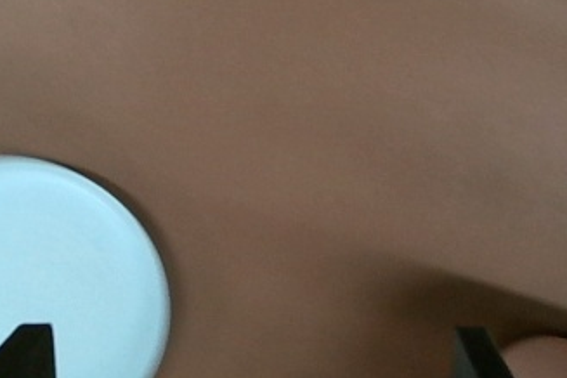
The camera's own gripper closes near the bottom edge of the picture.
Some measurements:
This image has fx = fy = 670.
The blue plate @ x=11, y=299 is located 0.314m from the end effector's fingertips.
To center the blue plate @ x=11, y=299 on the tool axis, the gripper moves 0.169m left and 0.080m down.
